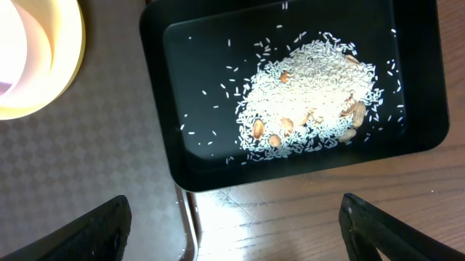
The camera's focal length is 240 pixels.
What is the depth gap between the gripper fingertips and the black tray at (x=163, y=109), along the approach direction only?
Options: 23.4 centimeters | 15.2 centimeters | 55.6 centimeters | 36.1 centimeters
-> 15.2 centimeters
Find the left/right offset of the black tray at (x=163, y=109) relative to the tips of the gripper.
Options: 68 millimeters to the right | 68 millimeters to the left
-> 68 millimeters to the left
